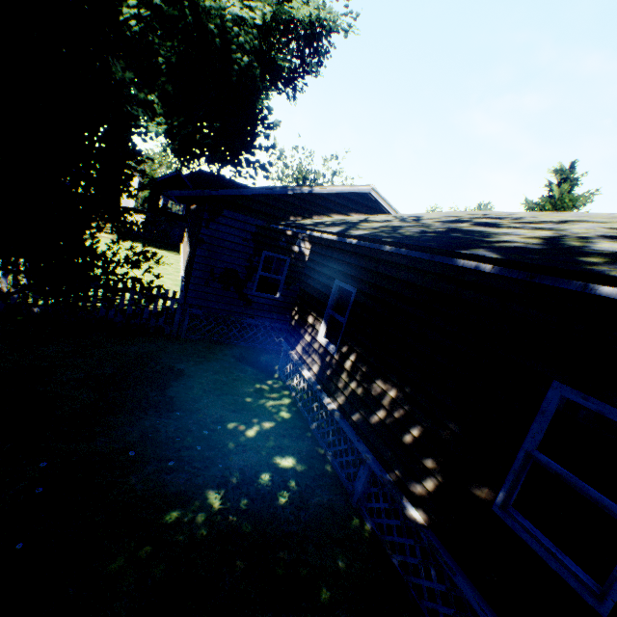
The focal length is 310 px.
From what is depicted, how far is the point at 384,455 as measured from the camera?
16.6 feet

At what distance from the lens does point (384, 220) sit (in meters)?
7.75

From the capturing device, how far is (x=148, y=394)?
270 inches

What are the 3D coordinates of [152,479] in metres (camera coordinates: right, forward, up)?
(-2.45, 4.86, -2.70)

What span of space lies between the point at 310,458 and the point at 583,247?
5.71 meters

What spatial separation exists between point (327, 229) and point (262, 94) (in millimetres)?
21076

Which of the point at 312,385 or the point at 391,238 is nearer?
the point at 391,238

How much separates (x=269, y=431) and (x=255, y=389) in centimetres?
179

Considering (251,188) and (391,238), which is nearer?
(391,238)

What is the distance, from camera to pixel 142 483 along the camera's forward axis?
15.6 feet

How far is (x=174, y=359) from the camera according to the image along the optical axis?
889 cm

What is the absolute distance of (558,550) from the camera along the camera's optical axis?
304cm

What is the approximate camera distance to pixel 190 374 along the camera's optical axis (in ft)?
27.2

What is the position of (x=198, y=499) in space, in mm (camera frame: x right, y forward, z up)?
(-1698, 4746, -2944)

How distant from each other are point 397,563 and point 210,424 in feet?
13.6

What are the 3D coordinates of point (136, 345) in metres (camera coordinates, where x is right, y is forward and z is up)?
(-5.03, 9.02, -1.08)

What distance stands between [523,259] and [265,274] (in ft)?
29.9

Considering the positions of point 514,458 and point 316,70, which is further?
point 316,70

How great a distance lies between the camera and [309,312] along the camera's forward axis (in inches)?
336

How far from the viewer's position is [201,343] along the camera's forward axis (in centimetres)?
1050

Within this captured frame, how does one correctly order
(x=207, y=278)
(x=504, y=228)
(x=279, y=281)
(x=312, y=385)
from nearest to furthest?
(x=504, y=228) → (x=312, y=385) → (x=207, y=278) → (x=279, y=281)

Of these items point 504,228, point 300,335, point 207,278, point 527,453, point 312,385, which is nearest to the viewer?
point 527,453

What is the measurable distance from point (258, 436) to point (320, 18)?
26.3 meters
